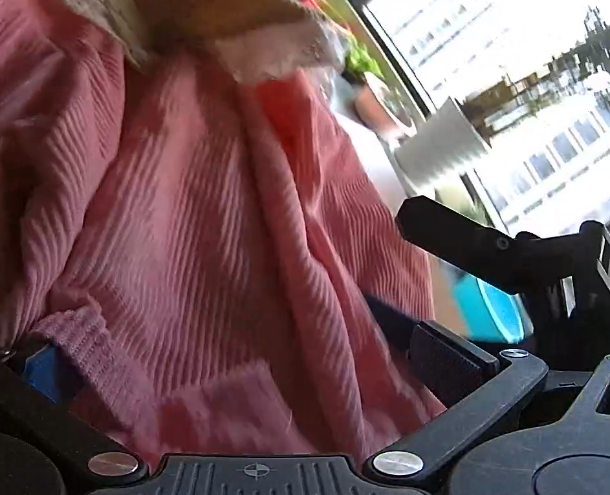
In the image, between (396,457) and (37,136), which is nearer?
(396,457)

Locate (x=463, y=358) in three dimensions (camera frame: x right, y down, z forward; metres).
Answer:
(0.040, 0.028, 0.114)

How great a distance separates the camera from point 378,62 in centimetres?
249.0

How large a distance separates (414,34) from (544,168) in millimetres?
1114

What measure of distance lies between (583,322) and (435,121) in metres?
1.852

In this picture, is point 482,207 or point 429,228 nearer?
point 429,228

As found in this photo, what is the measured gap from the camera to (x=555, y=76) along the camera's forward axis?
5.429 ft

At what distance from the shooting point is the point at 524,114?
1751 millimetres

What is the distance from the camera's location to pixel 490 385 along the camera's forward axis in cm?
8.9

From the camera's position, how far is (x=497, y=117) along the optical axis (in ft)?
5.846

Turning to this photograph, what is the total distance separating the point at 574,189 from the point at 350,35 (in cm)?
146.8

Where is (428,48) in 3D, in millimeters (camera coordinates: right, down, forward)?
(704, -1078, 2460)

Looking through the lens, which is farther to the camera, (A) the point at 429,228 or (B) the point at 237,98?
(B) the point at 237,98

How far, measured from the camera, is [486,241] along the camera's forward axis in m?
0.166

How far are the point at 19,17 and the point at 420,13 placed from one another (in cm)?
276.1

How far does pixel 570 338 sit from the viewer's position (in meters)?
0.160

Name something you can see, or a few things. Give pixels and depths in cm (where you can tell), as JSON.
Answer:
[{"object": "white plant pot", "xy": [441, 143], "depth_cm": 185.2}, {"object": "window", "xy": [572, 35]}, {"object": "ribbed cuff", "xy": [85, 337]}, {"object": "pink ribbed garment", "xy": [189, 201]}]

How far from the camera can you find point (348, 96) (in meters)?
2.250
